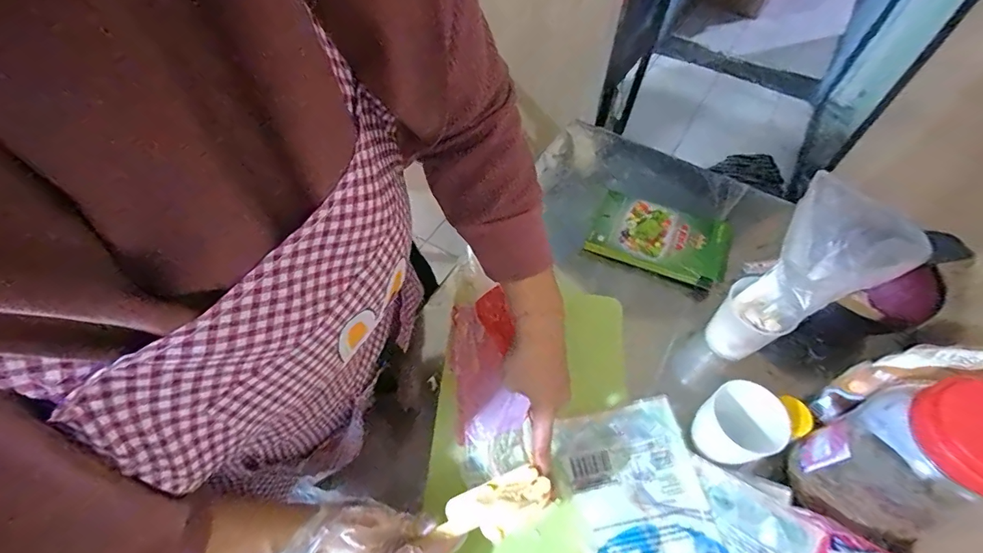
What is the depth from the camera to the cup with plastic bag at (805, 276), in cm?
50.2
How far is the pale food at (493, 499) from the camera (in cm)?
40.9
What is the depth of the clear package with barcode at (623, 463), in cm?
50.1
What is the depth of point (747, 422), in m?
0.464
